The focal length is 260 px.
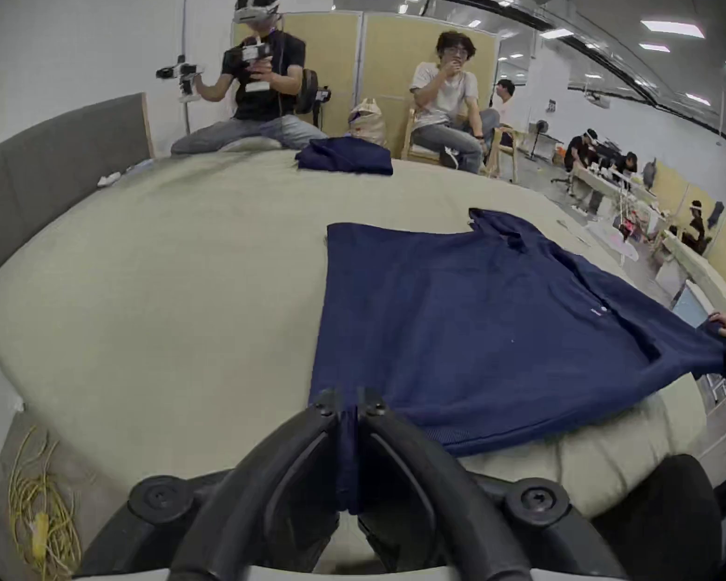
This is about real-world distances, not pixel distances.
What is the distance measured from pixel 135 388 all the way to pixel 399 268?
393 millimetres

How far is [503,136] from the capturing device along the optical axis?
2.56m

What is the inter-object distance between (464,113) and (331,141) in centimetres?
107.2

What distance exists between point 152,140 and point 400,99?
5.532 feet

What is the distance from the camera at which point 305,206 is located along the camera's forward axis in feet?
1.85

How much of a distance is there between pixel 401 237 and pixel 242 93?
1.25m

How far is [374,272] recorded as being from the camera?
0.40m

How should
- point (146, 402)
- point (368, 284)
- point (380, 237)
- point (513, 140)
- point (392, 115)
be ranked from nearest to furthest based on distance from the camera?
point (146, 402) < point (368, 284) < point (380, 237) < point (392, 115) < point (513, 140)

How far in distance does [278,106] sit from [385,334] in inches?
50.85

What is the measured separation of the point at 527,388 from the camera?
0.25 metres

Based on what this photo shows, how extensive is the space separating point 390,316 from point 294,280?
0.15 m

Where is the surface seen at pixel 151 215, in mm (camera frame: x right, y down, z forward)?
(-521, -179, 494)

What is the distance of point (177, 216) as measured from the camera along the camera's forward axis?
0.50 metres

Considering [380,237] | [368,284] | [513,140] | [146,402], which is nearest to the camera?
[146,402]

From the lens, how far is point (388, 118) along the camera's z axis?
1685 millimetres

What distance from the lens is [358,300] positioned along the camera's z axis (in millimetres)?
350

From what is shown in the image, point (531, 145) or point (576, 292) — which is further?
point (531, 145)

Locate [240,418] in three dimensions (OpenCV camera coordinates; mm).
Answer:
(-116, 125, 218)

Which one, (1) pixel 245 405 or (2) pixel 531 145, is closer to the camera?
(1) pixel 245 405

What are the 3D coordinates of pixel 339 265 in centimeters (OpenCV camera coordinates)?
(-3.7, -3.9, 40.2)

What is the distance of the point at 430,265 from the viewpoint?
1.375 ft

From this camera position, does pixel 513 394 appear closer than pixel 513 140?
Yes

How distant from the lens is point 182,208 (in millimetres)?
529
